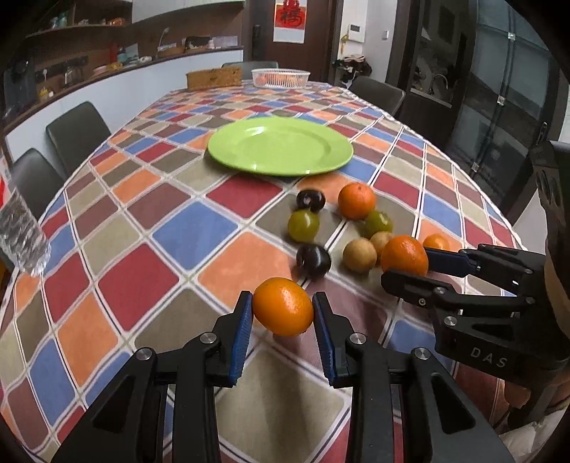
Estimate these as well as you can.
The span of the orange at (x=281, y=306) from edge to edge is 3.3 centimeters.
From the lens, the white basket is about 72.2 centimeters away.
